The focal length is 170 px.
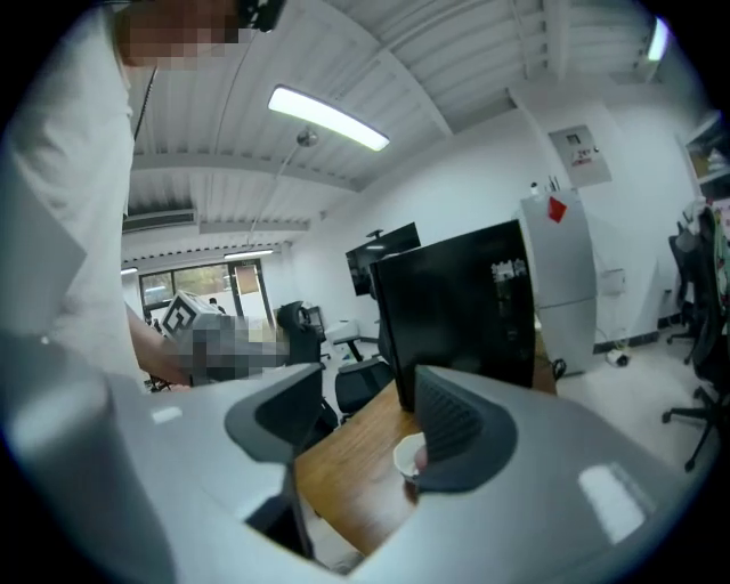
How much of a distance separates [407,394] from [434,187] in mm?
2168

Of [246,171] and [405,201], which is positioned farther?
[405,201]

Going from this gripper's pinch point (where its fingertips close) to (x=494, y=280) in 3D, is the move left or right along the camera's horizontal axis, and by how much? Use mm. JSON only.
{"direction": "right", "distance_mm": 239}

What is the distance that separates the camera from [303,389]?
0.231 feet

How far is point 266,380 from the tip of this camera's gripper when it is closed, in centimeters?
5.9

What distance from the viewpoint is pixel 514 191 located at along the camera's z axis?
4.095ft

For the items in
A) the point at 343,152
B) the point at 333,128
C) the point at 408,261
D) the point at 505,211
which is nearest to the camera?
the point at 408,261

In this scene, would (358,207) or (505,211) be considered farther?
(358,207)

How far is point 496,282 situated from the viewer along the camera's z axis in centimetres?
27.1

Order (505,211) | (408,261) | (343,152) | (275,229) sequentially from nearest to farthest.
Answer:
(408,261)
(505,211)
(343,152)
(275,229)

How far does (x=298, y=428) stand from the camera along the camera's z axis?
6.2cm

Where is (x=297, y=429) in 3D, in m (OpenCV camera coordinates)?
(-0.033, 0.066, 0.062)

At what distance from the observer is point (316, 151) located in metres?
1.780

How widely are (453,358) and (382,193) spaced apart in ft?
8.433

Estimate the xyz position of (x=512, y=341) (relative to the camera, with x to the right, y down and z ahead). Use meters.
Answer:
(0.278, 0.107, 0.264)

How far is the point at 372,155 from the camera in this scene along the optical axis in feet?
6.760

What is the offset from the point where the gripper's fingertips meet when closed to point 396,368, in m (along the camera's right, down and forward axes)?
(0.089, 0.188, 0.358)

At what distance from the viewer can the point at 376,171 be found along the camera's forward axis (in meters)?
2.395

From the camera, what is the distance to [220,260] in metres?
3.721

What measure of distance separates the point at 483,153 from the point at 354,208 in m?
2.097

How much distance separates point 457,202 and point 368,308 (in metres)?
2.060

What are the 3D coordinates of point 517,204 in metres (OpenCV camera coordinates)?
(1.458, -0.796, 1.265)

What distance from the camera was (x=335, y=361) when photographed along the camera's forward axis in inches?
110.69

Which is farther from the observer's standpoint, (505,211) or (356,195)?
(356,195)

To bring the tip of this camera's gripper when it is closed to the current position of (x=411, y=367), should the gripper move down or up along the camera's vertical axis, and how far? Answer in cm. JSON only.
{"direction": "down", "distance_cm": 16.9}

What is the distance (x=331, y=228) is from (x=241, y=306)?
3.310 metres

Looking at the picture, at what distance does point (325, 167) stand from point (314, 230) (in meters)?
1.807
